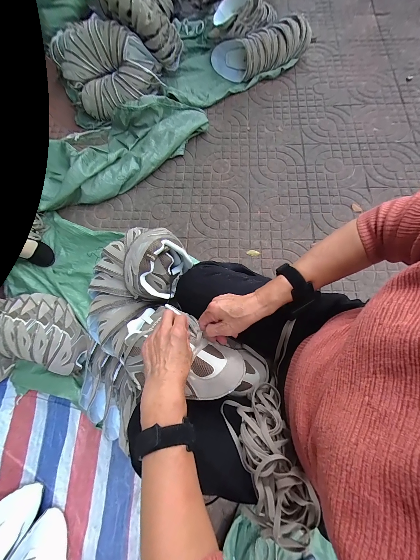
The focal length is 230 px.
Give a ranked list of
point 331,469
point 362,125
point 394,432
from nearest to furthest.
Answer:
point 394,432 < point 331,469 < point 362,125

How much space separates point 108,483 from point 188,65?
1.676m

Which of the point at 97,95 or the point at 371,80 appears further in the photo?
the point at 371,80

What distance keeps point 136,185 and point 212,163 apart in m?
0.342

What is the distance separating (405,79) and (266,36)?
28.97 inches

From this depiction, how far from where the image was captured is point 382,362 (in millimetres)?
205

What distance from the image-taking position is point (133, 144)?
3.264 feet

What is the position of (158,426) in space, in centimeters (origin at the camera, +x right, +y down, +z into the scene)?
(-5.9, 16.8, 26.1)

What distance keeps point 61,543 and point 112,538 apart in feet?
0.440

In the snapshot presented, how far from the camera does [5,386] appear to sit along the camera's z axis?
0.726m

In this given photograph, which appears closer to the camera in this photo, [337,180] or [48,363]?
[48,363]

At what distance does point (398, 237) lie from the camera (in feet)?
0.911

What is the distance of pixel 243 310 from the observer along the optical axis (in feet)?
1.193

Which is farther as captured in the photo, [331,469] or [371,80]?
[371,80]

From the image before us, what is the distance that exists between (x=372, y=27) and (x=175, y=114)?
1148 mm

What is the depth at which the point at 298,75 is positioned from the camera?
112.0cm

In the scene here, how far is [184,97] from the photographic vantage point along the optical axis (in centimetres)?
101.0

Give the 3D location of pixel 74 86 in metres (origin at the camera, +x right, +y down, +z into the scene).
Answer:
(-0.554, -0.791, 0.931)

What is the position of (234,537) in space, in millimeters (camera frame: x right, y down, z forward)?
(66, 683, 603)

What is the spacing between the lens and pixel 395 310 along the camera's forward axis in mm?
220

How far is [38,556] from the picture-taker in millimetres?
567

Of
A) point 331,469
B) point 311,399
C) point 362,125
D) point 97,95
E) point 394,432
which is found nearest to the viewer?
point 394,432

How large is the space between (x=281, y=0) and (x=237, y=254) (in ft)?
4.072
